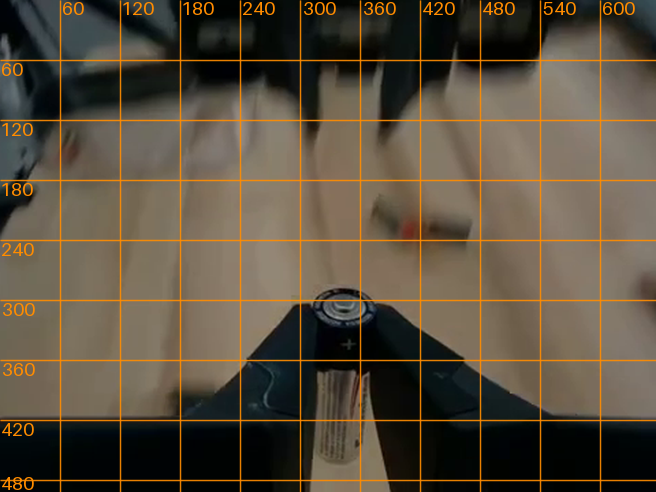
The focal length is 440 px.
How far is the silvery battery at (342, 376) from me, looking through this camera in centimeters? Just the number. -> 9.9
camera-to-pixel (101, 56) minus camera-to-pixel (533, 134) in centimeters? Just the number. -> 14.8
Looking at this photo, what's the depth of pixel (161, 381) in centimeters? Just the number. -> 31.8
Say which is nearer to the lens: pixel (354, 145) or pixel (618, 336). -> pixel (618, 336)
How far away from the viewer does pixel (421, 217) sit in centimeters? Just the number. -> 39.2
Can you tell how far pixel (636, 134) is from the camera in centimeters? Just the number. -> 44.5
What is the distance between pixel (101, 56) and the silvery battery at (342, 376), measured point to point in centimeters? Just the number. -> 67.2
